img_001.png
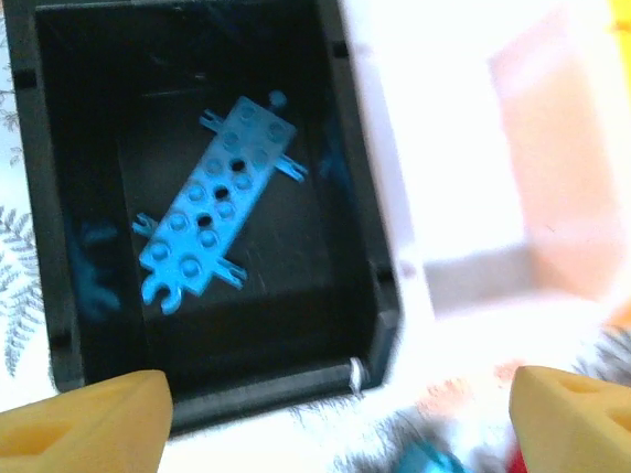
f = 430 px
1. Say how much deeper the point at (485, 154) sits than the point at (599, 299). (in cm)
about 5.1 cm
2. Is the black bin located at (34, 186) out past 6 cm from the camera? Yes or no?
yes
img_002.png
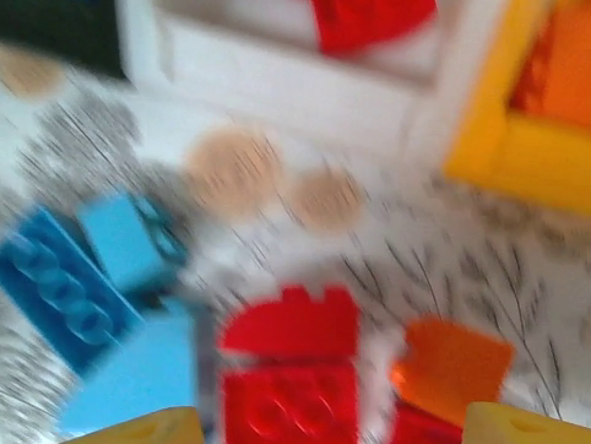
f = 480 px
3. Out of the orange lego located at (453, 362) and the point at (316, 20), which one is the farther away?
the point at (316, 20)
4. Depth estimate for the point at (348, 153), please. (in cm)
about 20.5 cm
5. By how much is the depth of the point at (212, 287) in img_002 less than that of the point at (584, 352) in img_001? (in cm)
5.5 cm
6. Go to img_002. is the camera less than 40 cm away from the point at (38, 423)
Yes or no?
yes
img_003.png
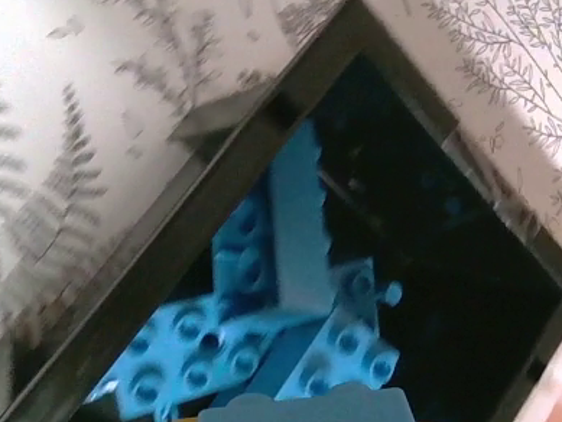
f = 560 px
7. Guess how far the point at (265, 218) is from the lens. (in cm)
about 16.7 cm
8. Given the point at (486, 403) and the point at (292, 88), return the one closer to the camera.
the point at (292, 88)
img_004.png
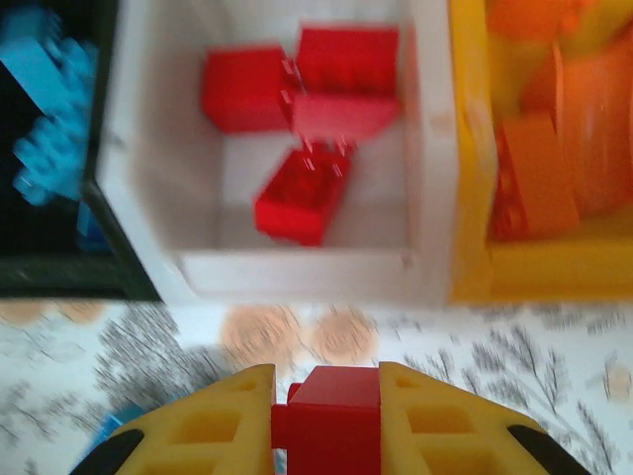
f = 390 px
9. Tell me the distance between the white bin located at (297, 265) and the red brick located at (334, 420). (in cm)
about 8.1 cm
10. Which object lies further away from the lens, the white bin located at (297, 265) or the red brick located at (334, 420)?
the white bin
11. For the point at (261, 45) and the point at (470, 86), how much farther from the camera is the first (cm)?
about 10.6 cm
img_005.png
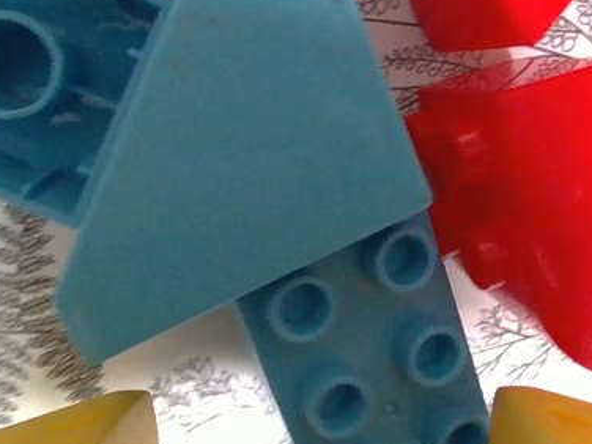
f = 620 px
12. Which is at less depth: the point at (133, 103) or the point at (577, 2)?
the point at (133, 103)
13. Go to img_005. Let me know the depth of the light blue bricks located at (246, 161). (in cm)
about 7.3 cm
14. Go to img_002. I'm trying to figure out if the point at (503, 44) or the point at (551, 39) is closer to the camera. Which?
the point at (503, 44)
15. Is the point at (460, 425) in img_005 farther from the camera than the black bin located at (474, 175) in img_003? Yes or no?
no
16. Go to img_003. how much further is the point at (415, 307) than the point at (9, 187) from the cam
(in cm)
about 2.8 cm
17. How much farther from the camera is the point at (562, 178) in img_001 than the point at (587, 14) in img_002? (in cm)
4.6 cm
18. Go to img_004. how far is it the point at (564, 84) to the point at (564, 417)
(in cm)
about 14.1 cm
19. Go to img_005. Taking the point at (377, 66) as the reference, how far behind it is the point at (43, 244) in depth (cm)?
about 3.0 cm
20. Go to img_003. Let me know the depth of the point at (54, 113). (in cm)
about 18.0 cm
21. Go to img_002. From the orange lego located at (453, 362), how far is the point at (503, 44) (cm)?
about 10.2 cm
